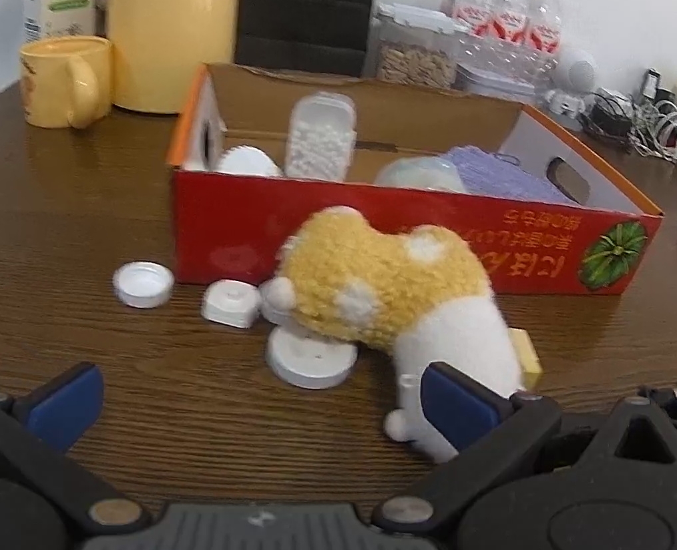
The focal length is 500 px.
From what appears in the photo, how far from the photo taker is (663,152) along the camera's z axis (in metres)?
0.732

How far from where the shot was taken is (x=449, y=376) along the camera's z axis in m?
0.130

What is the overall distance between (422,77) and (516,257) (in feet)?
1.279

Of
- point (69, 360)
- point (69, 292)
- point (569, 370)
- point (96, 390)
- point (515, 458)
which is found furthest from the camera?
point (569, 370)

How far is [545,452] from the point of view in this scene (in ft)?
0.297

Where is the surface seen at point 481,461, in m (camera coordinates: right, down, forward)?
(0.025, 0.032, 0.078)

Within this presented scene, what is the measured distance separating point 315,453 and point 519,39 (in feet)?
2.251

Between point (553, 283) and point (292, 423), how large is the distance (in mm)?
205

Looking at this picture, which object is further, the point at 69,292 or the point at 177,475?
the point at 69,292

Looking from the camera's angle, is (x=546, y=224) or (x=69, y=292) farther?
(x=546, y=224)

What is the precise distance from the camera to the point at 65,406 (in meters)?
0.106

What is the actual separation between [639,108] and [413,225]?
2.411 ft

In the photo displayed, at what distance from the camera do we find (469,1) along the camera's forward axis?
0.636 meters

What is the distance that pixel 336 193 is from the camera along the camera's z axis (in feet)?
0.795

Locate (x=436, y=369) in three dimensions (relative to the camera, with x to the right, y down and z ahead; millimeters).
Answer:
(28, 26, 136)

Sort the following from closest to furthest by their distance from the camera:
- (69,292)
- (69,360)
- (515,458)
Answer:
(515,458) < (69,360) < (69,292)

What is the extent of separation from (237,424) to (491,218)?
17.2 cm

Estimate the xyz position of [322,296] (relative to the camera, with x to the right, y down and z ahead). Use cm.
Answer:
(-0.7, 0.9, 21.5)

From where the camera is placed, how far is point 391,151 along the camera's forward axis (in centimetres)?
47.5

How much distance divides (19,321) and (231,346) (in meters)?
0.114

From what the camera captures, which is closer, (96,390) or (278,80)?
(96,390)

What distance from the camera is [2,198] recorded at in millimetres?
305

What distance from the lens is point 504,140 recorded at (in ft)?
1.635
